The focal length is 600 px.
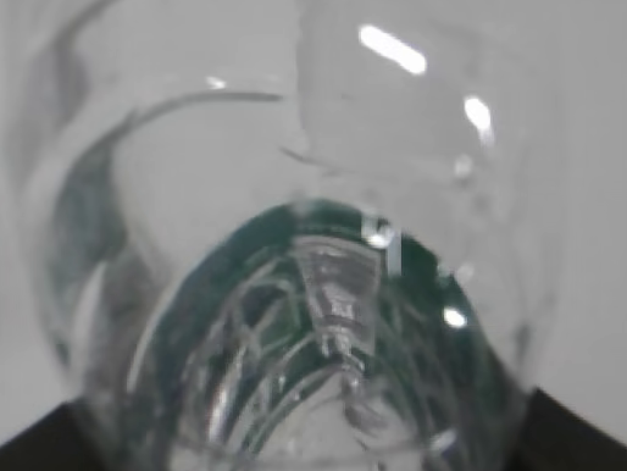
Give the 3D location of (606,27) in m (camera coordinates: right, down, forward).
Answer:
(0.169, -0.120, 0.344)

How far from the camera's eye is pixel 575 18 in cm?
34.6

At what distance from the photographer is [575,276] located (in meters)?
0.35

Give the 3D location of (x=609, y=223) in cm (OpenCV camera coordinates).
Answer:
(16.7, -0.7, 34.4)

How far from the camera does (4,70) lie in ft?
1.03

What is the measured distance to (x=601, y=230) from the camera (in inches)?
13.56

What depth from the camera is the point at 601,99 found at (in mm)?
345

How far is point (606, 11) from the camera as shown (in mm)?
344

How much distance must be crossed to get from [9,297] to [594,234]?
0.33 metres

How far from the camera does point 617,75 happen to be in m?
0.34

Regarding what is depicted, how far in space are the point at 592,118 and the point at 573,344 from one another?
0.13 m

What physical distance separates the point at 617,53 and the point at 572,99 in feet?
0.12

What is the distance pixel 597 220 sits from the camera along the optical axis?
345 millimetres

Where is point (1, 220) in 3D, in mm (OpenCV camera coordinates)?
(-170, -8, 326)

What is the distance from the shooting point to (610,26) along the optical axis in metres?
0.34
